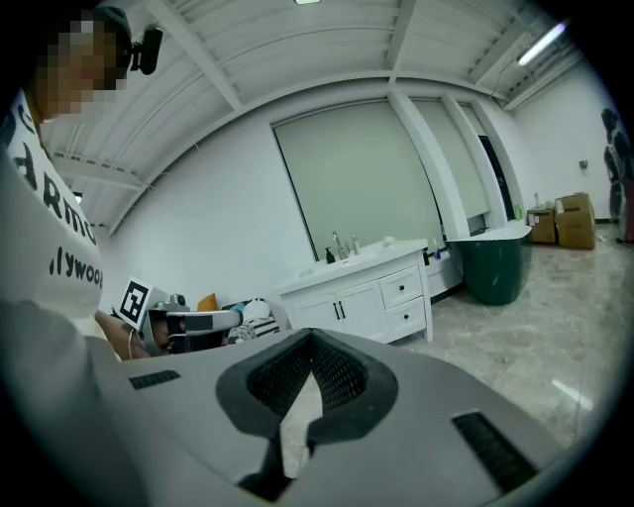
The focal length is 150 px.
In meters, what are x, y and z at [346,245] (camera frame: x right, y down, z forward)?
(0.261, -0.086, 1.270)

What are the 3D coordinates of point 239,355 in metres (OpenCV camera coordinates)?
(-0.043, 0.056, 0.069)

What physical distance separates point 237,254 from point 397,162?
203.1cm

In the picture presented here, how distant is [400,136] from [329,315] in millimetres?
2098

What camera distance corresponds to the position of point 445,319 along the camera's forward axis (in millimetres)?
1023

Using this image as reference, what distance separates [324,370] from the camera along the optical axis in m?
0.084

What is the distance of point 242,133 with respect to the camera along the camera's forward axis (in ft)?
4.418

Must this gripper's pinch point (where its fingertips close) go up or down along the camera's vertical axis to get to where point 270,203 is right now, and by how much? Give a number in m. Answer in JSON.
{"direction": "up", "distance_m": 0.554}

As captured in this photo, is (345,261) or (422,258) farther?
(345,261)

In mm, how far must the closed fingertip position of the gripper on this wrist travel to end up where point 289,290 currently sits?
832

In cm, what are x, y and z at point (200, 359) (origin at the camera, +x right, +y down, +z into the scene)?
(-6.0, 5.4, 5.6)

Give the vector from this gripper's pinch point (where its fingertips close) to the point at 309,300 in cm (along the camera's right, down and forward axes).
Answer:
(-3.3, 23.8, 82.6)

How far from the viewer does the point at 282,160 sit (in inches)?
55.63

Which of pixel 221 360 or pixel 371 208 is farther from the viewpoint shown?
pixel 371 208

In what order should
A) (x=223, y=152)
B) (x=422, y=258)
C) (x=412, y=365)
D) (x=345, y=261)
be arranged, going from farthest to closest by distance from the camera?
(x=223, y=152) → (x=345, y=261) → (x=422, y=258) → (x=412, y=365)

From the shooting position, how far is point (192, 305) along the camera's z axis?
1549 millimetres

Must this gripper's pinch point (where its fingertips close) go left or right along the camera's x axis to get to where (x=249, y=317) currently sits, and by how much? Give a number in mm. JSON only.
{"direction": "left", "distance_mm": 538}

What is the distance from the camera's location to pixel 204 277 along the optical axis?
4.923ft

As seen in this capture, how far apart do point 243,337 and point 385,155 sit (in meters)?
2.188

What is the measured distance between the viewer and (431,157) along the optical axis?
123.2 cm

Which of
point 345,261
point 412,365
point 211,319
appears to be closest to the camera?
point 412,365

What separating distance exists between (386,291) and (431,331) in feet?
1.772

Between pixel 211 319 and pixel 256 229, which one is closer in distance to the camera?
pixel 211 319

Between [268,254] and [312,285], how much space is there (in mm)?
693

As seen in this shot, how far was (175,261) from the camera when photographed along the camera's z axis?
59.86 inches

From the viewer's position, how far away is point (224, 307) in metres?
1.476

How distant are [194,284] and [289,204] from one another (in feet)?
4.920
